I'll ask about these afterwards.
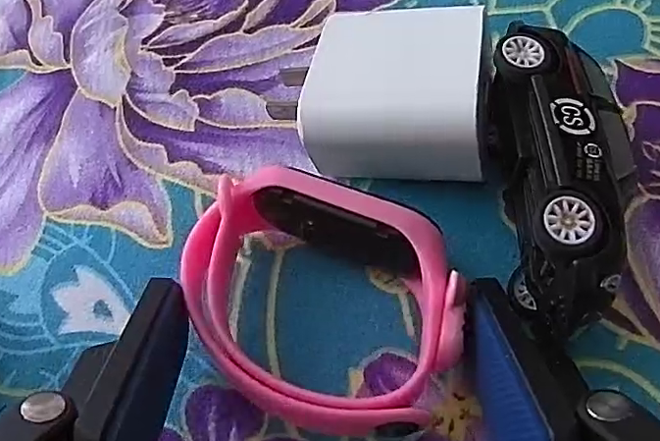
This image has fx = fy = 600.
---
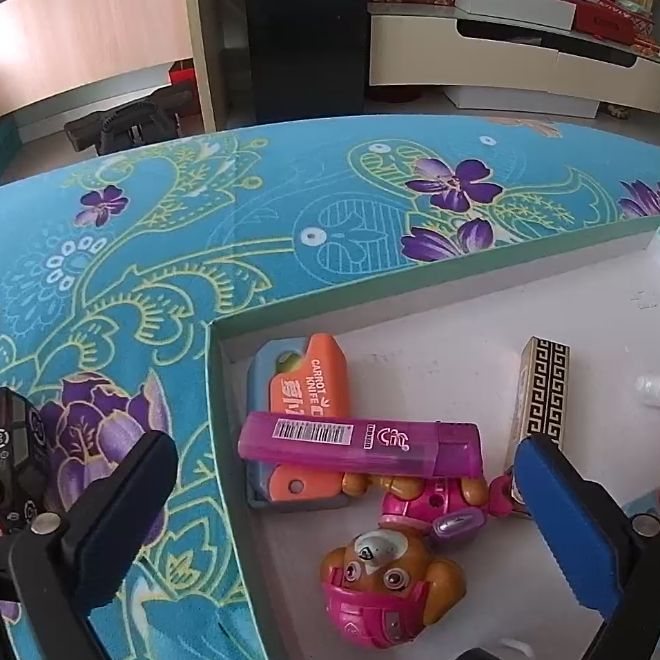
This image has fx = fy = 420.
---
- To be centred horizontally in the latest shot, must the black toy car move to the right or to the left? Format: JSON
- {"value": "right"}
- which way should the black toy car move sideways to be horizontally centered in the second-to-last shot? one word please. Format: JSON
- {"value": "left"}
